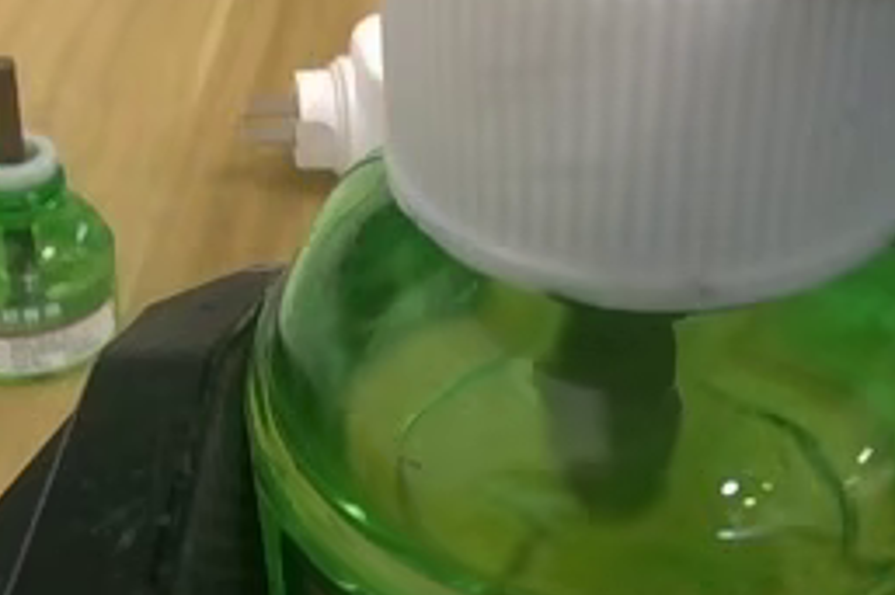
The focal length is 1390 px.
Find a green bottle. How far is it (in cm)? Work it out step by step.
Position in the image: (26, 304)
Endpoints: (1, 59), (30, 382)
Span in the image = √((30 − 1)² + (382 − 59)²) = 324 px
Actual span ≈ 8.0 cm
Distance from the camera = focal length × actual span ÷ span in the image = 1390 × 8.0 ÷ 324 = 34.3 cm
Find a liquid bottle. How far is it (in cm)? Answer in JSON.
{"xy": [698, 339], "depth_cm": 6.4}
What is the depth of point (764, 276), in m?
0.062
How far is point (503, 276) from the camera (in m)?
0.065
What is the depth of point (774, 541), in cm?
6.4
